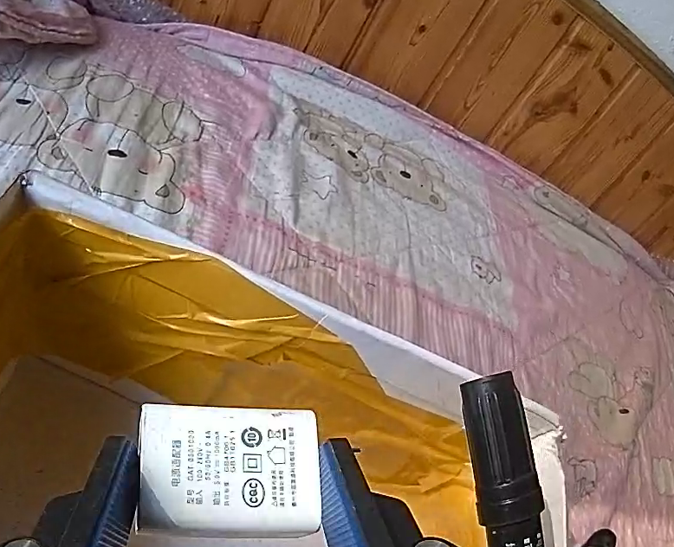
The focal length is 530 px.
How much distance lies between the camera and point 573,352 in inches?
18.10

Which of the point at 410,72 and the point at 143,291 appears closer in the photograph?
the point at 143,291

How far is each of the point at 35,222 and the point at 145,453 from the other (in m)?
0.093

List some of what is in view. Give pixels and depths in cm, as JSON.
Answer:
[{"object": "bed", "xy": [314, 143], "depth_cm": 44.8}]

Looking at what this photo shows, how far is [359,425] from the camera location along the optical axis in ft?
0.718

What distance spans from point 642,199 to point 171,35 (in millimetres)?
602

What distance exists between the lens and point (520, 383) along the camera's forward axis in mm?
392

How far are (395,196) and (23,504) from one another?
37.1cm

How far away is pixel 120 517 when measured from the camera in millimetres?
90

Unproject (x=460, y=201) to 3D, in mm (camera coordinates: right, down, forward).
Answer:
(122, -71, 510)

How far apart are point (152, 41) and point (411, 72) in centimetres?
26.0

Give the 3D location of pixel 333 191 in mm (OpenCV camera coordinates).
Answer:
(-1, -64, 415)

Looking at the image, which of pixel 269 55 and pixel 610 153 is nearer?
pixel 269 55

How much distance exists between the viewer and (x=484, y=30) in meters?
0.486

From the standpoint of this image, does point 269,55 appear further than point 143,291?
Yes

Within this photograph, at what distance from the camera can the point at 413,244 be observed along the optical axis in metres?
0.430

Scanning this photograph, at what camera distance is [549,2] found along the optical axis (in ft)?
1.489

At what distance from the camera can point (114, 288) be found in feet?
0.576
